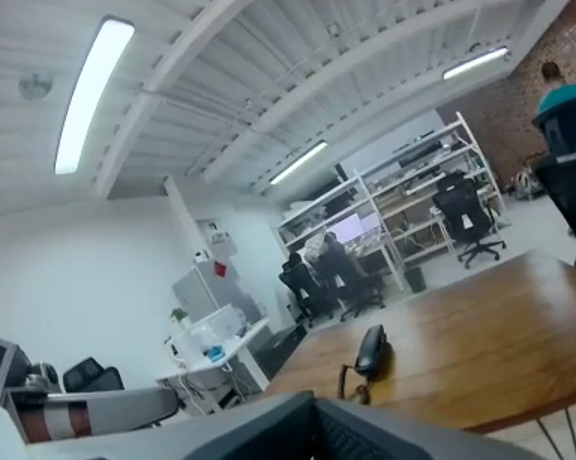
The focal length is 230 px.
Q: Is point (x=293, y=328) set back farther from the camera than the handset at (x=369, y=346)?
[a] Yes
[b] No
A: [a]
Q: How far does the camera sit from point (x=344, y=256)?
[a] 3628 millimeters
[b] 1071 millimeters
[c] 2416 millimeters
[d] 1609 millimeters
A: [c]
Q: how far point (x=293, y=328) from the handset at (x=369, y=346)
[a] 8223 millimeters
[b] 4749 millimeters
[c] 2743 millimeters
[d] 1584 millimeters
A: [d]
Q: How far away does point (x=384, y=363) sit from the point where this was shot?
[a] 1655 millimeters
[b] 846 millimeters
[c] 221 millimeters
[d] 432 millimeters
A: [d]
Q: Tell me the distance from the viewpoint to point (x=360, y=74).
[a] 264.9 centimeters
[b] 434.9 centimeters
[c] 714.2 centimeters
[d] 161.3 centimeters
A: [a]
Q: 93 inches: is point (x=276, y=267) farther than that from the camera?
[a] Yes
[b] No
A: [a]
